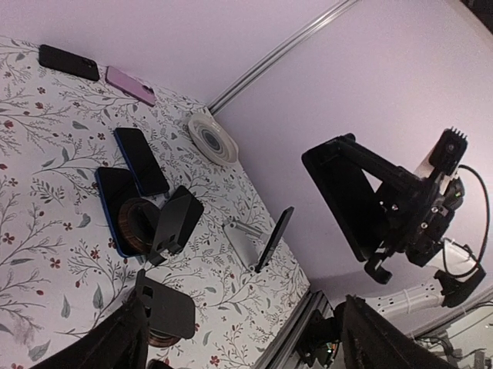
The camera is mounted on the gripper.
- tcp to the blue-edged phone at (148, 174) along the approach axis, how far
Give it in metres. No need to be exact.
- 0.35 m
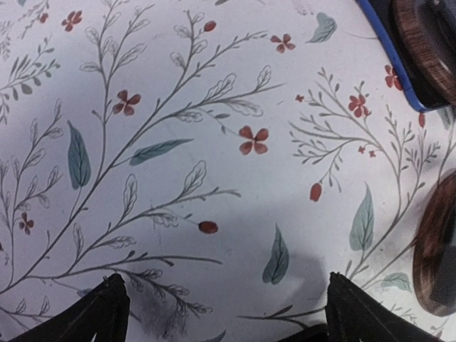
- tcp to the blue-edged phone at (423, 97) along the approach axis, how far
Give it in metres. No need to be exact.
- 0.05 m
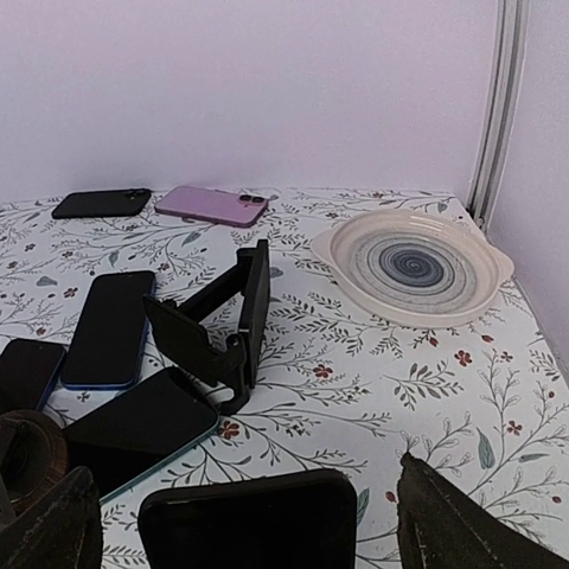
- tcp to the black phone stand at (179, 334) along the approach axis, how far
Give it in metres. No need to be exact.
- 0.19 m
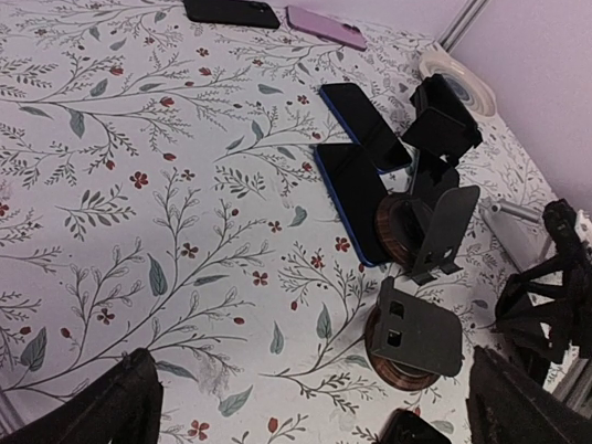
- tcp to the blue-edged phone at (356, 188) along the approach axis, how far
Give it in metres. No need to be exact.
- 0.30 m
